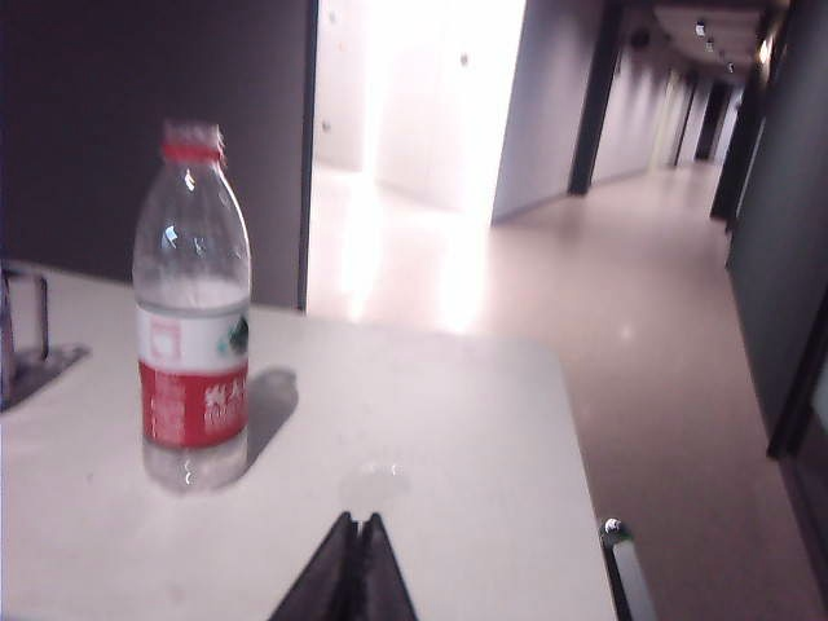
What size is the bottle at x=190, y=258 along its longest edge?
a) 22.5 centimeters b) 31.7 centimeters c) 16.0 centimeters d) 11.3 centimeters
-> a
